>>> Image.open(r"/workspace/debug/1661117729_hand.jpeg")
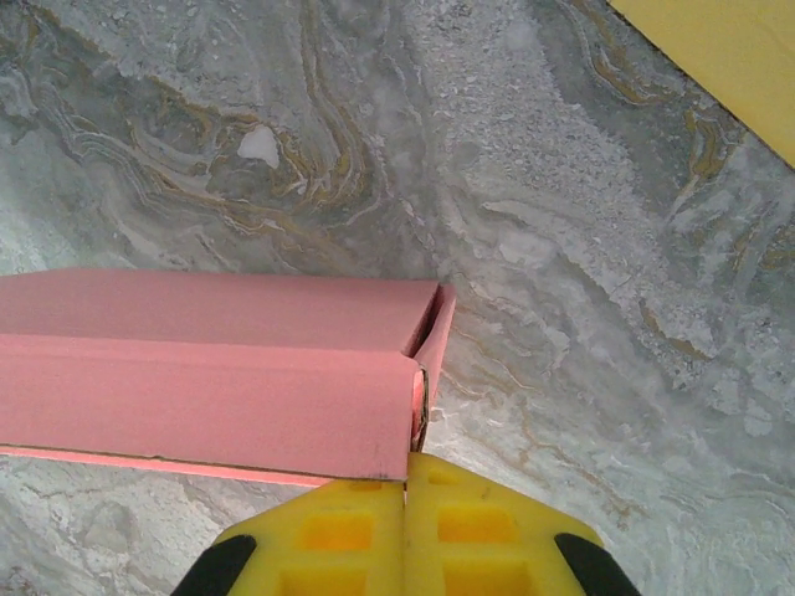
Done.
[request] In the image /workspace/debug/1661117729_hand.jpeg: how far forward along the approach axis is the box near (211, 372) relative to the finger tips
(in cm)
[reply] Along the tool axis, the box near (211, 372) sits beyond the tool tip by 1.6 cm.
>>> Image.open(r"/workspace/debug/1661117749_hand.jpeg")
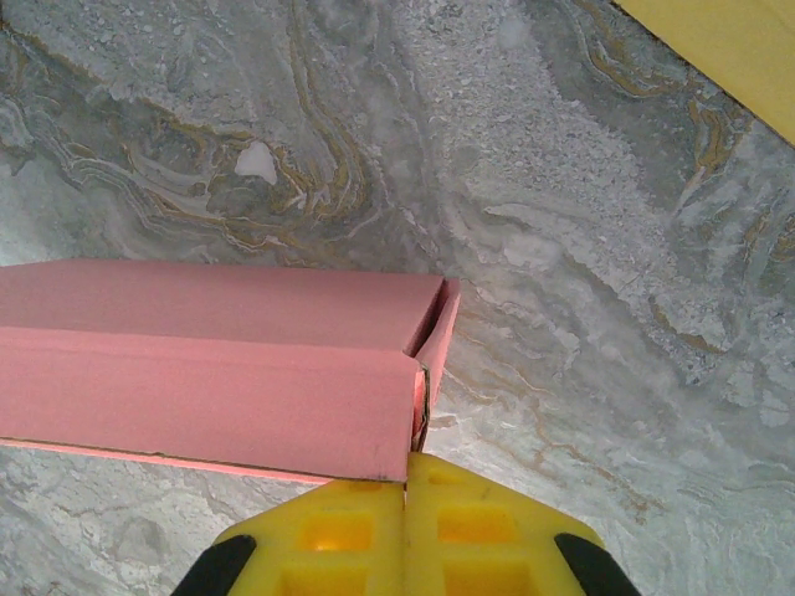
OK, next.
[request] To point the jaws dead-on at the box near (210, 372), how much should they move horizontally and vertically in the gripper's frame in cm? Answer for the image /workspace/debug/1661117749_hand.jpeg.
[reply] The gripper is lined up with the box near (210, 372) once it moves 4.1 cm to the left and 1.4 cm up.
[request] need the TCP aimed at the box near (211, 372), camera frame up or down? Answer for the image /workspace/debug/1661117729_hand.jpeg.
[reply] Going by the hand-eye camera, the hand must shift toward the box near (211, 372) up.
